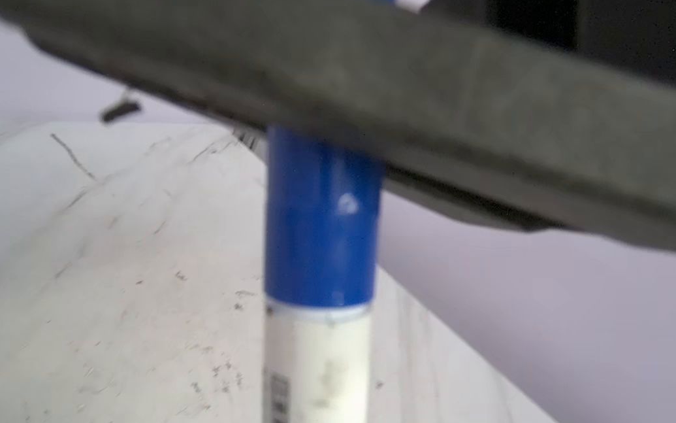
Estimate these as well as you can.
* **point (168, 188) depth estimate:** 18 inches
* **d(point (138, 308), point (102, 288)):** 1 inch
* **depth reading for point (392, 409):** 14 inches
* **estimated depth of point (140, 219):** 15 inches
* **point (138, 308) distance to camera:** 12 inches
* **point (460, 368) camera depth:** 18 inches
* **point (102, 288) compared to point (509, 397), nearer:** point (102, 288)
* **estimated 3D distance, point (168, 188) to point (140, 219):** 3 inches
